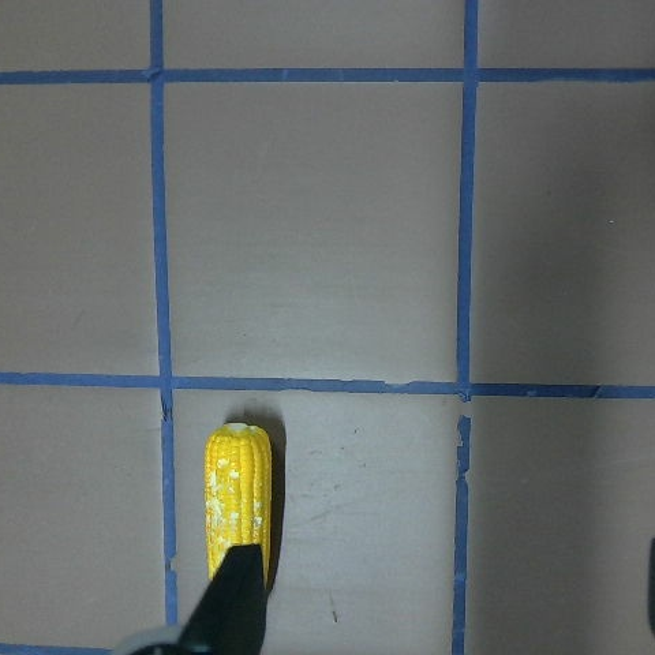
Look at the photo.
| the corn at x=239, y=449 lateral side relative to the gripper | Left. |
| end effector approach distance the corn | 300 mm. |
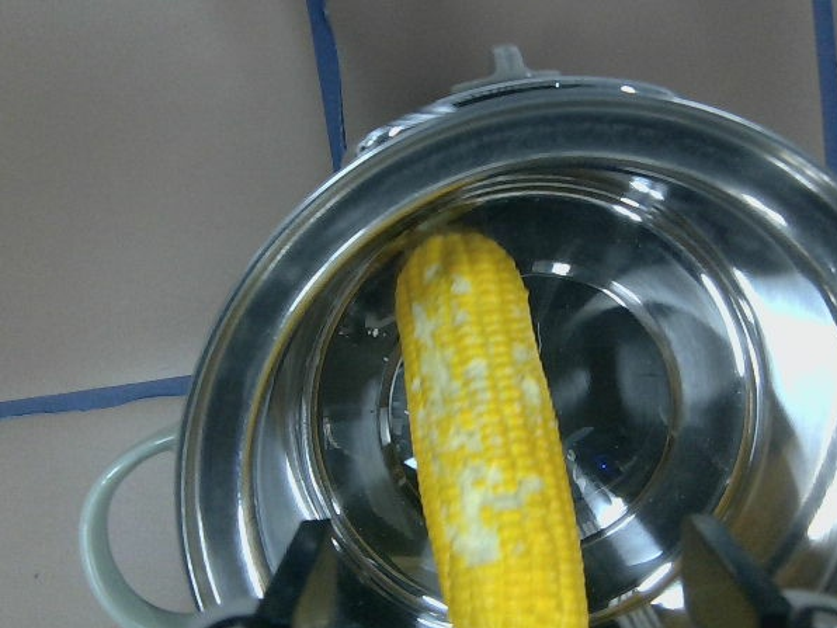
| end effector approach distance the corn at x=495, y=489 | 49 mm. |
